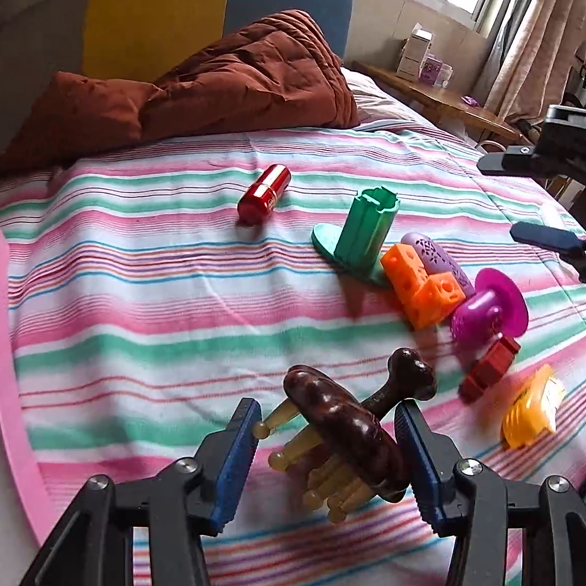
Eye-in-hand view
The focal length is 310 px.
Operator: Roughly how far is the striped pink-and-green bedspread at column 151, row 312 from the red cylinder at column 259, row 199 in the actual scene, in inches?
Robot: 4.4 inches
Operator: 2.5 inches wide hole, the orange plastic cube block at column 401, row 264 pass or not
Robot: yes
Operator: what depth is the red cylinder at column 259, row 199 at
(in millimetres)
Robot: 214 millimetres
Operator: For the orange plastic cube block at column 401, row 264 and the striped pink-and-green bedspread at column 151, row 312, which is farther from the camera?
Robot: the orange plastic cube block
